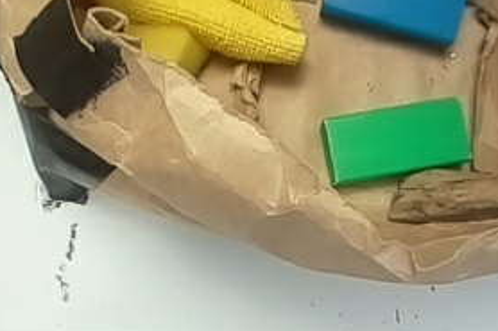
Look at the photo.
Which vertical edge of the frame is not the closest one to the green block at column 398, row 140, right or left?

left

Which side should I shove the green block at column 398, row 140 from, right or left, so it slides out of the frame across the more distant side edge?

right

